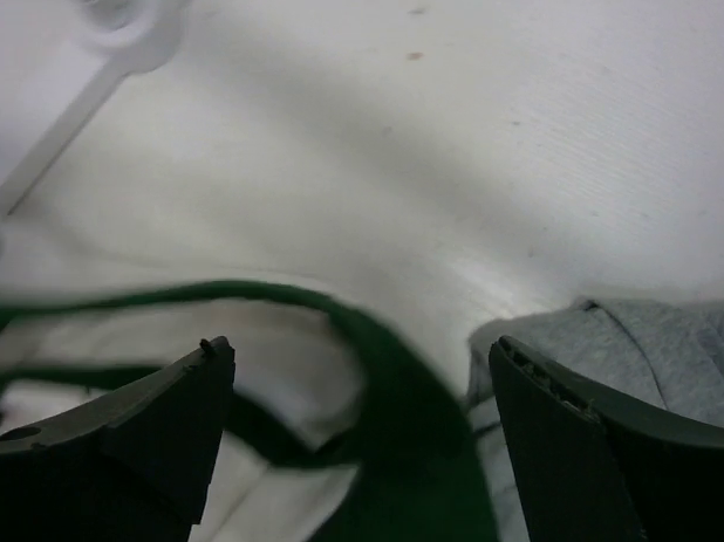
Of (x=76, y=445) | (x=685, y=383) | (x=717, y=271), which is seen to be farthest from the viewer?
(x=717, y=271)

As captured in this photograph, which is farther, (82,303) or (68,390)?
(82,303)

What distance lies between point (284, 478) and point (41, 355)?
6.25 inches

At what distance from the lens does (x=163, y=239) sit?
276 millimetres

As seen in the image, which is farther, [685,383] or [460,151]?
[460,151]

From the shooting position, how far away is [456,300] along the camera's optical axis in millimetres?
256

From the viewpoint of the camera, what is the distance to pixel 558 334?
0.224 meters

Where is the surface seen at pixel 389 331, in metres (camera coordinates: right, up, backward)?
(0.015, -0.033, -0.252)

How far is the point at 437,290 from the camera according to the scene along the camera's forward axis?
0.846 feet

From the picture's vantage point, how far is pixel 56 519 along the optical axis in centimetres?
6.4

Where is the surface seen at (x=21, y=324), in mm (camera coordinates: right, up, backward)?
(-203, -32, -273)

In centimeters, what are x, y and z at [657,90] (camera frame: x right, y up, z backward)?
(16.3, 9.9, -25.0)

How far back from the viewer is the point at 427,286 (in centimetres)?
25.9

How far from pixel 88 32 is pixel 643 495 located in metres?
0.319

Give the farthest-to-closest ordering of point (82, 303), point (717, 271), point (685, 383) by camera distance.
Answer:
point (82, 303) → point (717, 271) → point (685, 383)

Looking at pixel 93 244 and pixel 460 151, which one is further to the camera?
pixel 93 244

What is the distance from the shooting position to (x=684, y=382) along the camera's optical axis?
21.0cm

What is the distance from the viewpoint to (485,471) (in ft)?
0.747

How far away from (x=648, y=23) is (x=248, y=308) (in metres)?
0.275

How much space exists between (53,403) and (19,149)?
14.8 cm

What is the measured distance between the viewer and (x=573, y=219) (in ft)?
0.825

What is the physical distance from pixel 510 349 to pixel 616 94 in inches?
7.79

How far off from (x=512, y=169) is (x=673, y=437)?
210 millimetres
